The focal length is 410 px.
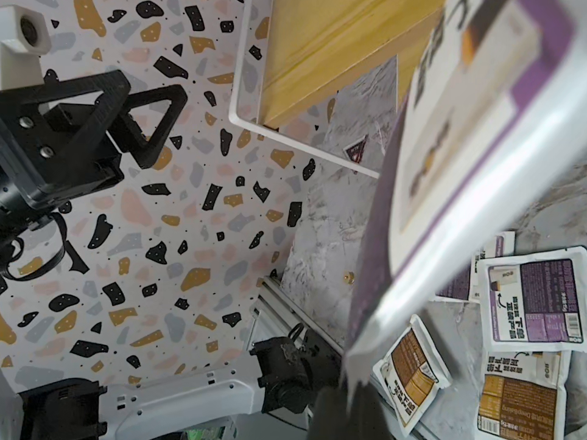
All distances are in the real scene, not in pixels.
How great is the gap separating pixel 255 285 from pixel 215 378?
14.61 inches

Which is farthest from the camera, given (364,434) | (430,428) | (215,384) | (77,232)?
(77,232)

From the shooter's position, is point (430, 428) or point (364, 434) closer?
point (364, 434)

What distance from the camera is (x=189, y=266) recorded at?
0.881 m

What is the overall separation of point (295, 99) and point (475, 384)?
0.398m

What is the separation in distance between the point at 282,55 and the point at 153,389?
0.441 metres

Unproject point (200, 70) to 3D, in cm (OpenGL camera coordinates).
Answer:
(-17.2, 26.9, -78.8)

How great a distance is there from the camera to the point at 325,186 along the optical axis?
82.0 centimetres

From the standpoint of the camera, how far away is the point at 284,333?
851 mm

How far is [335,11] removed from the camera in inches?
10.03

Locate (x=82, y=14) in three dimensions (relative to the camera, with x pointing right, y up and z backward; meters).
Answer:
(-0.337, 0.316, -0.689)

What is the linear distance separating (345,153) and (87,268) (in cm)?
50.3

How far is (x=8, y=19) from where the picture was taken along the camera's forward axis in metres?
0.267

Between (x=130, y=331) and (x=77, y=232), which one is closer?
(x=77, y=232)

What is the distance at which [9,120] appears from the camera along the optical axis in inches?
10.95

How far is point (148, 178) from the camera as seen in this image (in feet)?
2.630

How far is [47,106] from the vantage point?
29.3 centimetres
